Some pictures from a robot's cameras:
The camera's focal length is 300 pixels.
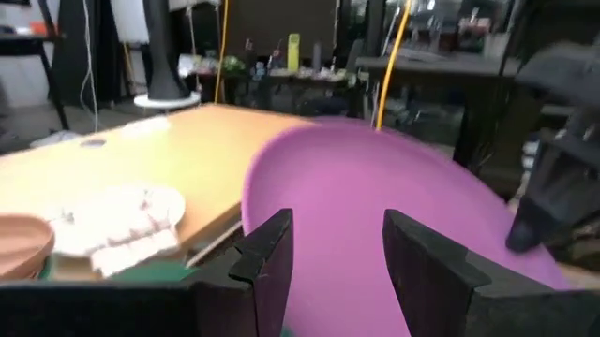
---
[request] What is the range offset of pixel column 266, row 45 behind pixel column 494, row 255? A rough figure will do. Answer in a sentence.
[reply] It's 94 inches farther away.
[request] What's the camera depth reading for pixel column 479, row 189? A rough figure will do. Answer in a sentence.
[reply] It's about 10 inches away.
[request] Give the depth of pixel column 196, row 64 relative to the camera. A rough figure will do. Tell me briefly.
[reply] Roughly 109 inches from the viewpoint.
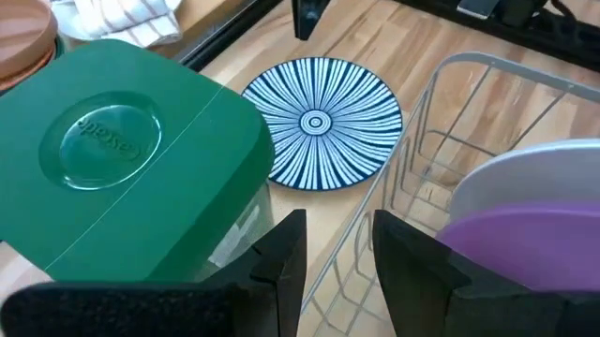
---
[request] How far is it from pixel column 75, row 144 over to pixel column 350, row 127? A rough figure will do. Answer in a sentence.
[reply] It comes to 12 inches.
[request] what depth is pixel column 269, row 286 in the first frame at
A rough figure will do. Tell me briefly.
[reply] Estimated at 3 inches.
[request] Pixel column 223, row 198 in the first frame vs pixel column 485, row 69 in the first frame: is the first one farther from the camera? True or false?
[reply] False.
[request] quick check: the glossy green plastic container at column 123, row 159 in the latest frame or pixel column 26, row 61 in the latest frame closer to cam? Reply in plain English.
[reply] Closer: the glossy green plastic container at column 123, row 159 in the latest frame
